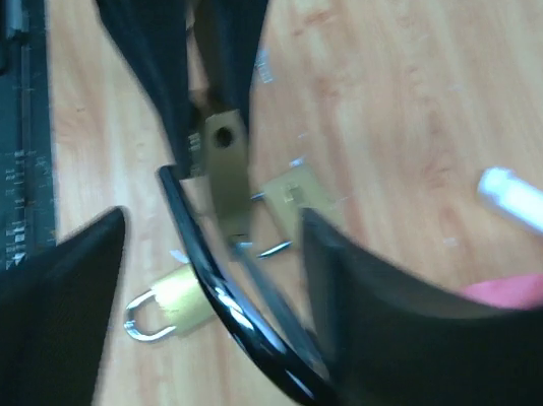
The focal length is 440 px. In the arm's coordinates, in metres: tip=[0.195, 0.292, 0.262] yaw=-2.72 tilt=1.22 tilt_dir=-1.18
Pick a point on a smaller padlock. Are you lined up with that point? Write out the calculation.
Smaller padlock: at (174, 291)
Going straight down, the gripper lands at: (213, 222)
Gap right in the image: about -0.019 m
Gap up in the image: about -0.011 m
Image right, in the arm's axes = (cos(yaw), sin(yaw)) = (cos(-2.72), sin(-2.72)) = (-0.912, -0.409)
Image up, in the arm's axes = (-sin(yaw), cos(yaw)) = (0.409, -0.912)
Move = gap right * image right + gap up * image up = -0.019 * (-0.912, -0.409) + (-0.011) * (0.409, -0.912) = (0.013, 0.018) m
Target = tip + move = (0.195, 0.292) + (0.013, 0.018) = (0.208, 0.310) m
Distance to move = sqrt(0.013^2 + 0.018^2) = 0.022 m
Lined up (within 0.02 m)? 0.022 >= 0.02, so no
